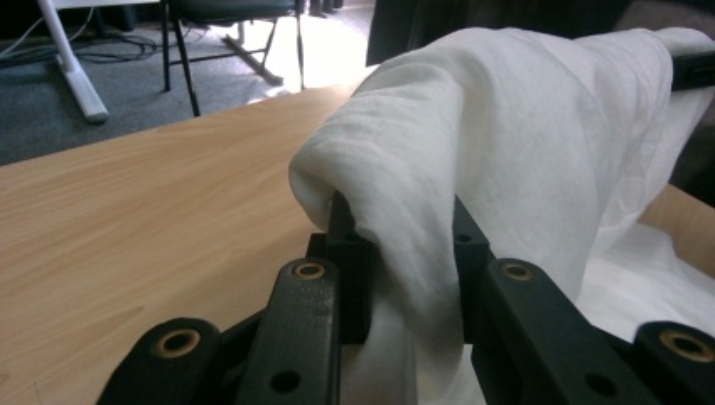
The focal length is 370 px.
Measured from the camera, the surface at (139,203) is 313 mm away.
Going straight from the surface at (270,49) to the surface at (250,147) covers 1671 mm.
The surface at (241,132) appears at a camera distance of 404 mm.
Measured from the camera, the surface at (270,49) is 1859 mm away.
Measured from the camera, the surface at (204,29) is 2019 mm away.
When the surface at (557,19) and the surface at (692,17) are compared by camera distance, the farther is the surface at (557,19).
